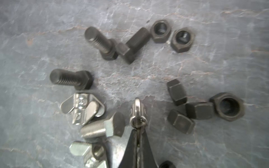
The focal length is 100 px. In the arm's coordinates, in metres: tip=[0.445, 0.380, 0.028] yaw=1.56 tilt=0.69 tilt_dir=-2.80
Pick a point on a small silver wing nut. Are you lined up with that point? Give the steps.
Small silver wing nut: at (137, 115)
Going straight down, the gripper lands at: (140, 130)
Error right in the picture: about 0.003 m
Error up in the picture: about 0.019 m
Picture right, in the arm's axes = (cos(yaw), sin(yaw)) = (cos(1.56), sin(1.56)) = (0.011, 1.000)
Picture up, in the arm's axes = (-sin(yaw), cos(yaw)) = (-1.000, 0.011)
Move = error right * picture right + error up * picture up = 0.003 * (0.011, 1.000) + 0.019 * (-1.000, 0.011) = (-0.019, 0.003) m
New position = tip + move = (0.445, 0.380) + (-0.019, 0.003) = (0.426, 0.383) m
Distance to move = sqrt((-0.019)^2 + 0.003^2) = 0.019 m
Lined up (within 0.02 m)? 0.019 < 0.02, so yes
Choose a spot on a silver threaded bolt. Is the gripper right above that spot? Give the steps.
Silver threaded bolt: at (100, 129)
Going straight down, the gripper lands at: (140, 130)
Error right in the picture: about -0.039 m
Error up in the picture: about 0.004 m
Picture right, in the arm's axes = (cos(yaw), sin(yaw)) = (cos(1.56), sin(1.56)) = (0.011, 1.000)
Picture up, in the arm's axes = (-sin(yaw), cos(yaw)) = (-1.000, 0.011)
Move = error right * picture right + error up * picture up = -0.039 * (0.011, 1.000) + 0.004 * (-1.000, 0.011) = (-0.004, -0.039) m
New position = tip + move = (0.445, 0.380) + (-0.004, -0.039) = (0.441, 0.341) m
Distance to move = sqrt((-0.004)^2 + (-0.039)^2) = 0.039 m
Lined up (within 0.02 m)? 0.039 >= 0.02, so no
